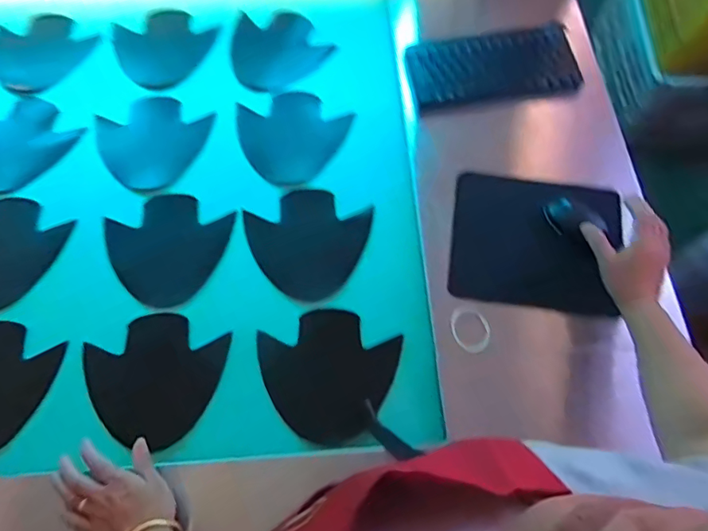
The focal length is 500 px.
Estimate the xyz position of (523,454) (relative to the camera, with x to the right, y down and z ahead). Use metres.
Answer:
(0.115, 0.128, 0.335)

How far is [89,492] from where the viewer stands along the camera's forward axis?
56.9cm

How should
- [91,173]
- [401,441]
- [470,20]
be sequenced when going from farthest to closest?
[470,20] → [91,173] → [401,441]

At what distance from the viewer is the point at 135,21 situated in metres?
0.952

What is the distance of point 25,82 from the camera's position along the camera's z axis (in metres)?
0.895

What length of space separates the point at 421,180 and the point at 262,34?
0.446m

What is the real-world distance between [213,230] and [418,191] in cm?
32.7

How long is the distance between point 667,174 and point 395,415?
1.673 metres

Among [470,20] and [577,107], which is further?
[470,20]

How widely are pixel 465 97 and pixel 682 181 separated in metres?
1.389

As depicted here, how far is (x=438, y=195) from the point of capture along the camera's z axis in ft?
2.518

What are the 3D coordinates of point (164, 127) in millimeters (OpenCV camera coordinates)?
(-329, -239, 859)

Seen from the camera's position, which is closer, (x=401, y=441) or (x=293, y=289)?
(x=401, y=441)

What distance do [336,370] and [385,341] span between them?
81mm

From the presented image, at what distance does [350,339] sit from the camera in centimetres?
71.0

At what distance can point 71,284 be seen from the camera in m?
0.744

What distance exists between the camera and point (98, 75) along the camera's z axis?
904mm

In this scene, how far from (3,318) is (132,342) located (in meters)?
0.197

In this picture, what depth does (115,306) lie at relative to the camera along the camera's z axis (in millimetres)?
729

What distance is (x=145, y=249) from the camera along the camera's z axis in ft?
2.505

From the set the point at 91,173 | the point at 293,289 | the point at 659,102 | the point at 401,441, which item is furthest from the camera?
the point at 659,102

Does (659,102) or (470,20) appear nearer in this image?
(470,20)

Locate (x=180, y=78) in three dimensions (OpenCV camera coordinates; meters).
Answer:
(-0.313, -0.339, 0.898)
